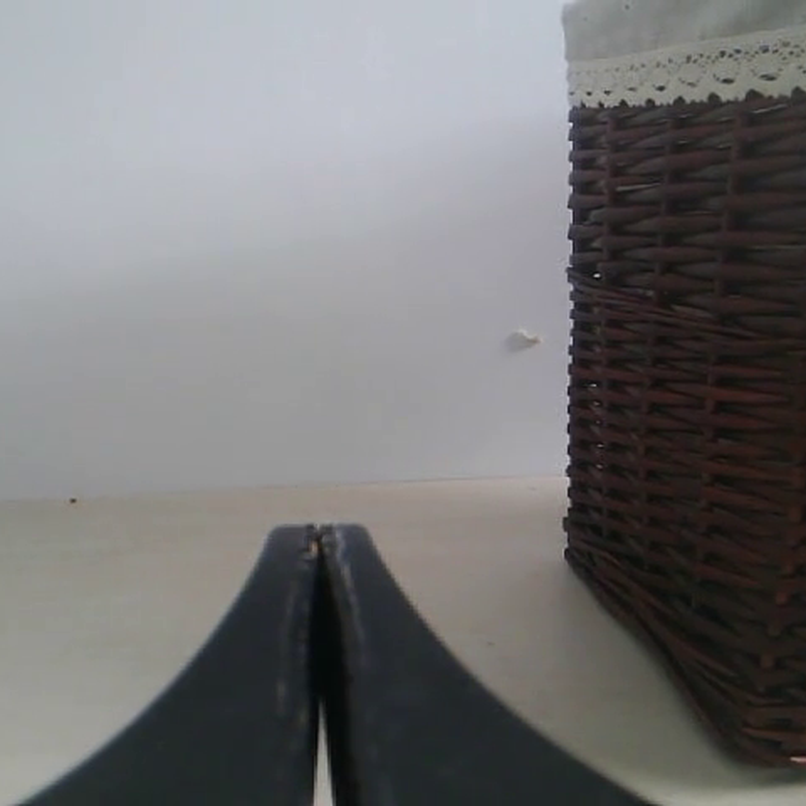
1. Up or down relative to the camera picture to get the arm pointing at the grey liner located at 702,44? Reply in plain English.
In image space, the end effector points at the grey liner located at 702,44 after moving up.
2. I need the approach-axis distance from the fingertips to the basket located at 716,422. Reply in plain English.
Along where the gripper points, the separation between its tips and the basket located at 716,422 is 0.243 metres.
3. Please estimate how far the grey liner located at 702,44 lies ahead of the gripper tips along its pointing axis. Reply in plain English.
The remaining forward travel before the fingers are even with the grey liner located at 702,44 is 0.274 metres.
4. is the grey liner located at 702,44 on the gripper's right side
Yep.
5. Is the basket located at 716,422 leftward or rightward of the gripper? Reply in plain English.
Relative to my fingers, the basket located at 716,422 is on my right.
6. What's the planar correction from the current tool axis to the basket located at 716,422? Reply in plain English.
The sideways and vertical offset from the gripper's axis to the basket located at 716,422 is 0.182 metres to the right and 0.084 metres down.
